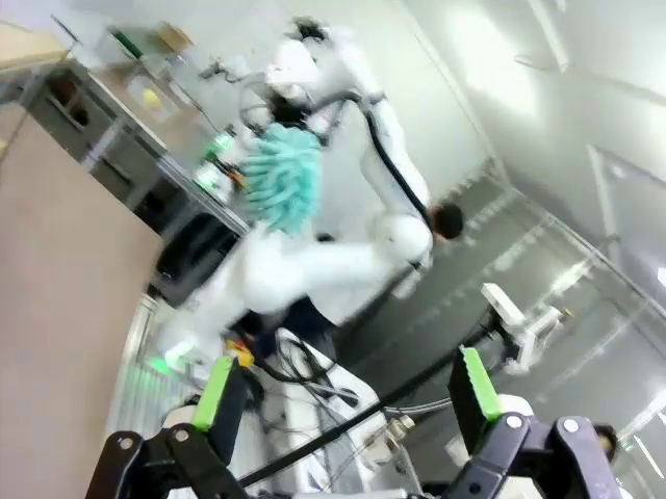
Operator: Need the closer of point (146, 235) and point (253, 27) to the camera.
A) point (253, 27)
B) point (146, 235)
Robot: B)
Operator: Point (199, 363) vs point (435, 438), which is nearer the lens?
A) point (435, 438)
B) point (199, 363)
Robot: B)
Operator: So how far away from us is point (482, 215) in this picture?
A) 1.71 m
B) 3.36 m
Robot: B)
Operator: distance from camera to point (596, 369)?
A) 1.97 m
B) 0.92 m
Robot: A)
